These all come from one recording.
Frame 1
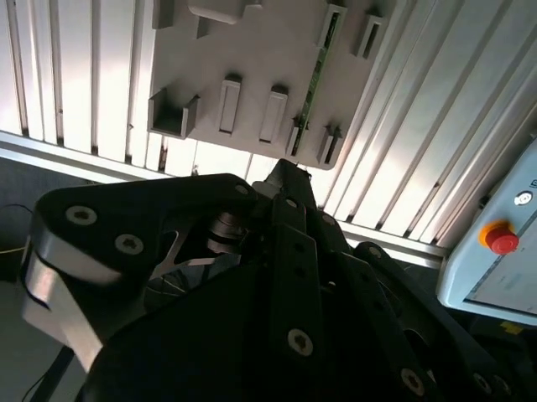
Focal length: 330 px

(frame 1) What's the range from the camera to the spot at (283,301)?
7.5 centimetres, roughly.
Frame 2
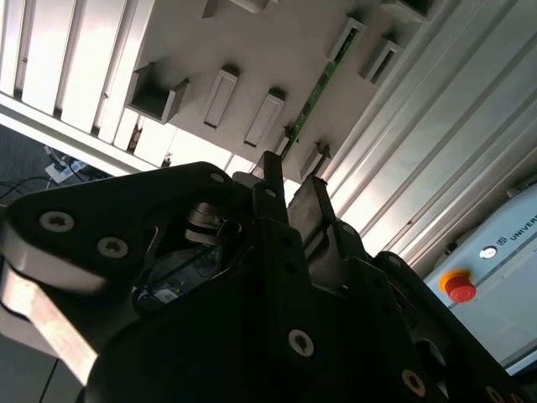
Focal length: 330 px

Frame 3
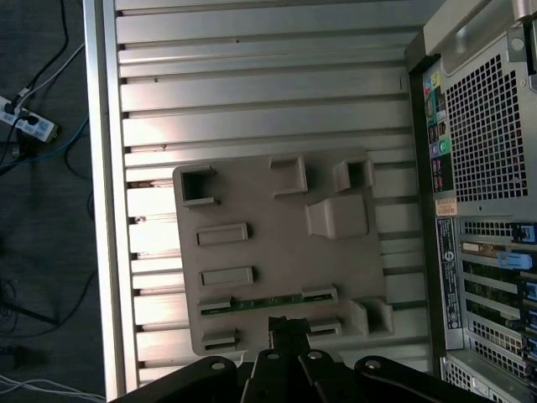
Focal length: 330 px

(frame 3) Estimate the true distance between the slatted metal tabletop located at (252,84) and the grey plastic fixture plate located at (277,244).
Just about 18.3 centimetres.
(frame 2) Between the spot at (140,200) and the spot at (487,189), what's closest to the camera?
Should be the spot at (140,200).
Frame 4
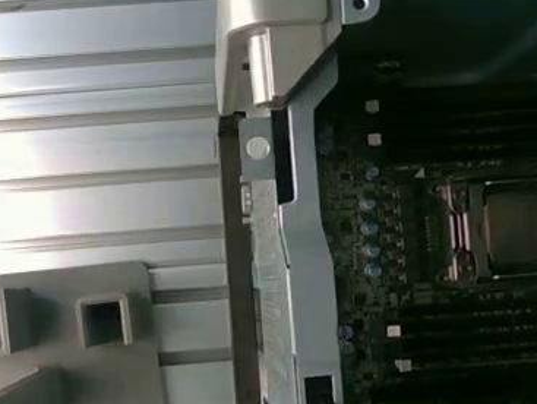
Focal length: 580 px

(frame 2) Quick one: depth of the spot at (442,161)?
Roughly 34.4 centimetres from the viewpoint.
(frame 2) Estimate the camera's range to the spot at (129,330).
Around 6.1 centimetres.
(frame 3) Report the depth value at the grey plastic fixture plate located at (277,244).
Roughly 36.4 centimetres from the viewpoint.
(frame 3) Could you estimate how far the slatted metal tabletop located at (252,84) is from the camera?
Somewhere near 37.8 centimetres.
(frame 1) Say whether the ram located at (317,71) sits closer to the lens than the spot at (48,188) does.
Yep.
